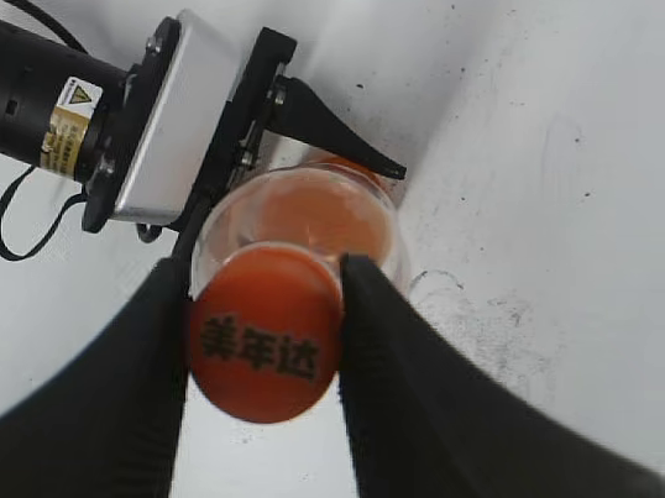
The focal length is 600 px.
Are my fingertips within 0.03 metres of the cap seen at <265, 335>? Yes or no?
Yes.
